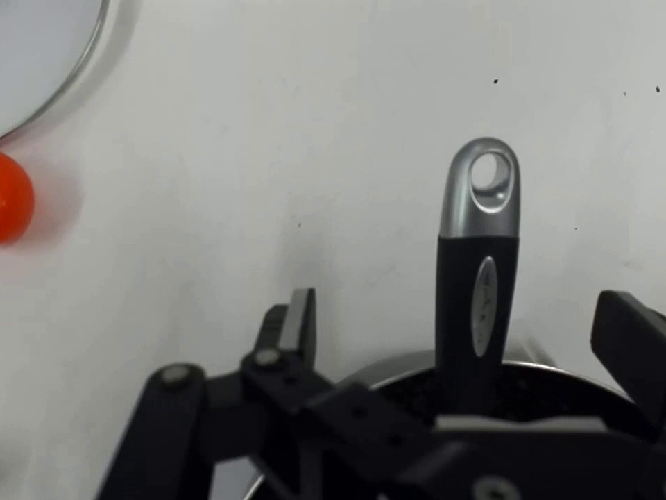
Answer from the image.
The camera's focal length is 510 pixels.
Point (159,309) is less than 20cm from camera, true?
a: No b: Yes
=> a
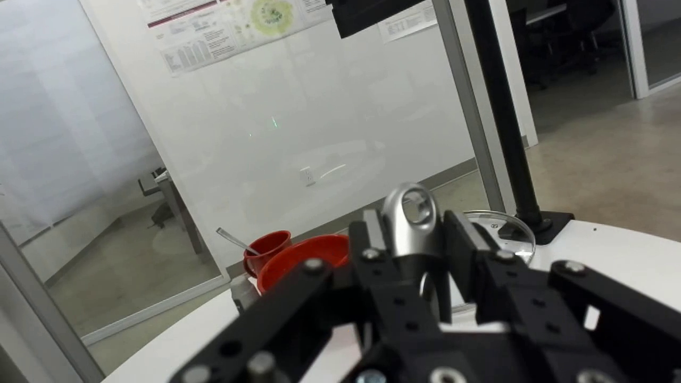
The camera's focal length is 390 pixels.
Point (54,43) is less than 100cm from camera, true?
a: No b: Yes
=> a
